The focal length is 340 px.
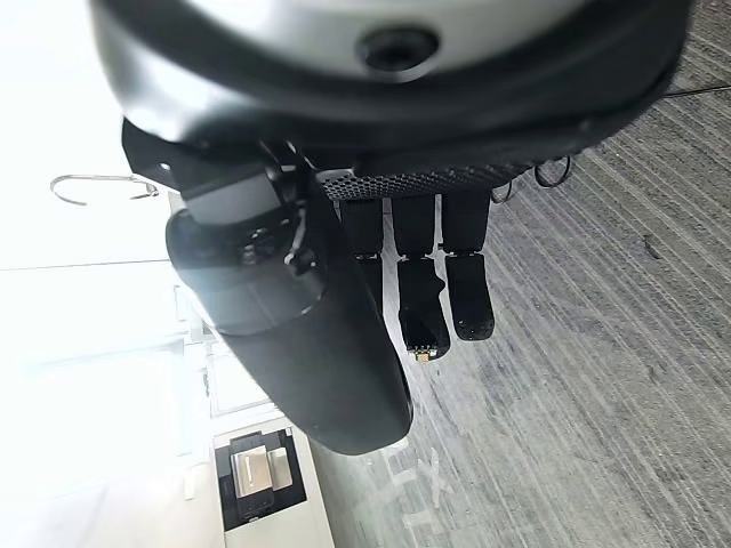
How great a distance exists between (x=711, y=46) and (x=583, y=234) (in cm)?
31.9

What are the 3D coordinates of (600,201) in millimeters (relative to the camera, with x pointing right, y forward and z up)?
(434, 634, 156)

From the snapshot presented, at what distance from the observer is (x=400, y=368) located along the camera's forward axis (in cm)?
9.5

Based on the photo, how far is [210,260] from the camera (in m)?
0.062

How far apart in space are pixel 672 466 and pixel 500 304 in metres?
0.434

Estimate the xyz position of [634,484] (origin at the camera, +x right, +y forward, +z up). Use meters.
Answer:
(0.498, 0.629, -0.367)

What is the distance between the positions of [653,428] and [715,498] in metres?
0.120

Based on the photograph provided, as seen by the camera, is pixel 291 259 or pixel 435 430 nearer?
pixel 291 259

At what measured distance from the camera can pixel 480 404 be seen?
0.995 meters

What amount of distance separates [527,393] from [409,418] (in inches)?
33.57

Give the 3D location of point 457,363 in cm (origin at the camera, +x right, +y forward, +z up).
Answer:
(28.9, 106.9, -24.3)

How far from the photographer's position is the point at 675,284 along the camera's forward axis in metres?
0.546

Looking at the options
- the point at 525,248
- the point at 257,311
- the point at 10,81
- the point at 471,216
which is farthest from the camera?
the point at 10,81

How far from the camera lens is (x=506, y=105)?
47 mm

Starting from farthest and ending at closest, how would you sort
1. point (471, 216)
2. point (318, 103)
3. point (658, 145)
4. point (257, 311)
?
point (658, 145) → point (471, 216) → point (257, 311) → point (318, 103)

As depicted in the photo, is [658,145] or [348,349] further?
[658,145]

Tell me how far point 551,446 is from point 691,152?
0.637 m

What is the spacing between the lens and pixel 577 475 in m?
0.735

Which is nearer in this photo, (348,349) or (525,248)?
(348,349)

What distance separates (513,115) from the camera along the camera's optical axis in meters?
0.048

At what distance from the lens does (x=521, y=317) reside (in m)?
0.825

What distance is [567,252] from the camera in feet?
2.302

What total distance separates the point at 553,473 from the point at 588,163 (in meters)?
0.676
